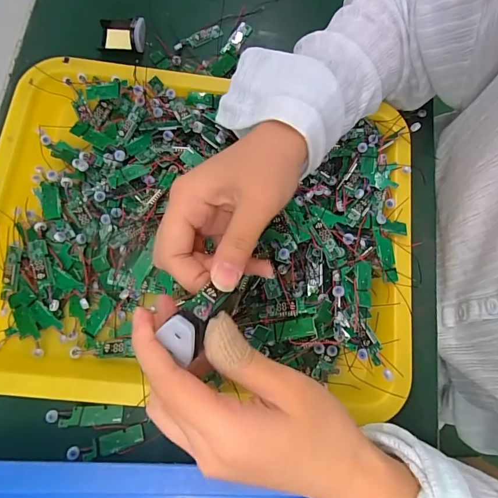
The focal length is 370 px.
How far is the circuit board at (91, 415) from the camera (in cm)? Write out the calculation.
Edges: (59, 417), (123, 417)
Physical span ≈ 4.7 cm
Span in the image = 123 − 59 = 64 px
Distance = focal length × physical span / span in the image = 370 × 4.7 / 64 = 27.2 cm
